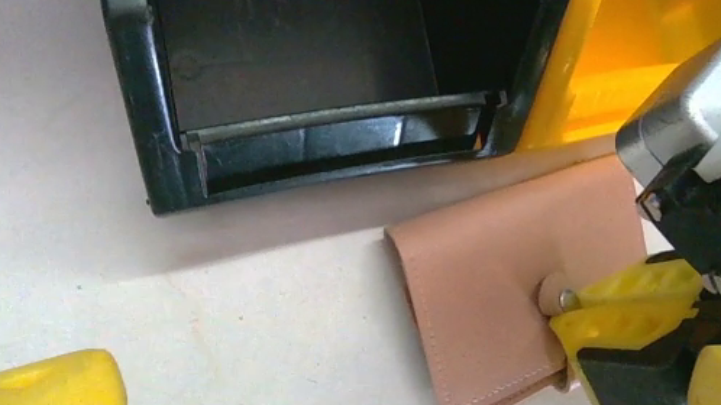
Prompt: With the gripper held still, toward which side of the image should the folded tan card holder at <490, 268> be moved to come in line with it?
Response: left

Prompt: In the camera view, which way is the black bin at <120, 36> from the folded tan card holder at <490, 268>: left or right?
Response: left

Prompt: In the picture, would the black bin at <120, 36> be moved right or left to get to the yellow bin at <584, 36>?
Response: right

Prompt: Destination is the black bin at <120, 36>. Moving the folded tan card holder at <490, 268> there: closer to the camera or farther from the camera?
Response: closer

